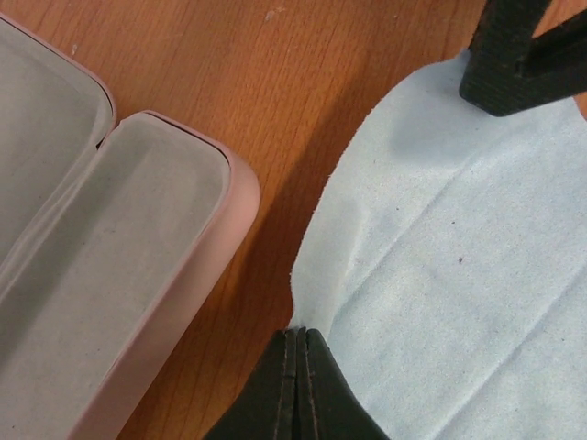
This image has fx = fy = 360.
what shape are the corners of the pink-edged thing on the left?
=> Its corners are rounded.
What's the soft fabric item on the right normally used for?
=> A cloth like that is normally used for wiping or drying things.
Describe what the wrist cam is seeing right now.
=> Dark gripper jaws are at a pale blue cloth on a brown wood-grain surface, with a pink-sided container with greyish panels on the left.
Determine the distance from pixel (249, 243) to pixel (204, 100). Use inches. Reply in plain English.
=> Roughly 2.3 in.
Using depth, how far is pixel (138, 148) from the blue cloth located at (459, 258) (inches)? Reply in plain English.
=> Looks like 4.5 in.
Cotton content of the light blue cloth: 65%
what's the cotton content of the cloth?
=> 65% cotton
